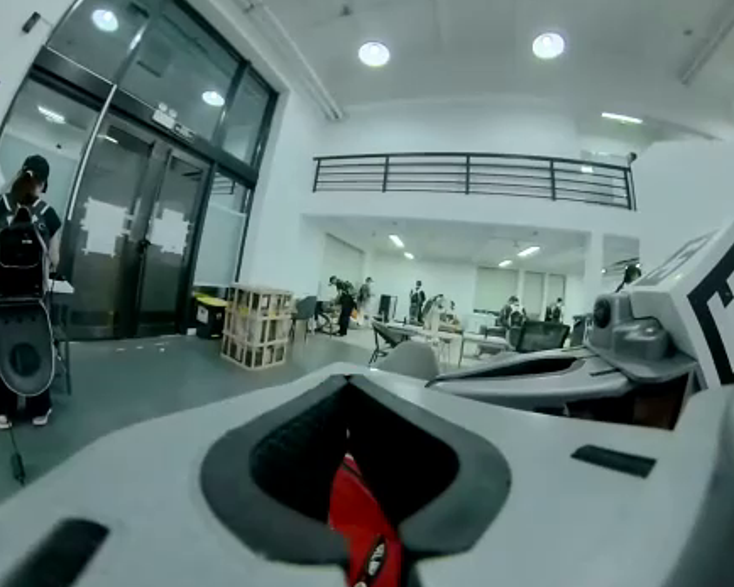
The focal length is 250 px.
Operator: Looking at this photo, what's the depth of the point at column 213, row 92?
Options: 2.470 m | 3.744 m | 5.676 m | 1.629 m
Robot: 2.470 m
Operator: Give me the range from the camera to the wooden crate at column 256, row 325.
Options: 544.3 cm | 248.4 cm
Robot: 248.4 cm
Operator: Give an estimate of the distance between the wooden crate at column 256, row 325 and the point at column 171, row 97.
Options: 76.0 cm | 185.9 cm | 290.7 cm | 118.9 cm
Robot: 290.7 cm
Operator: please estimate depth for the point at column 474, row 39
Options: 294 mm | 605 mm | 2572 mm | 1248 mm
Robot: 2572 mm
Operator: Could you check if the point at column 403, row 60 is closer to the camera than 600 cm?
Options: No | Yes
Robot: Yes
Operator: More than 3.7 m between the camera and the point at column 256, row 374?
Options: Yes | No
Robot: No
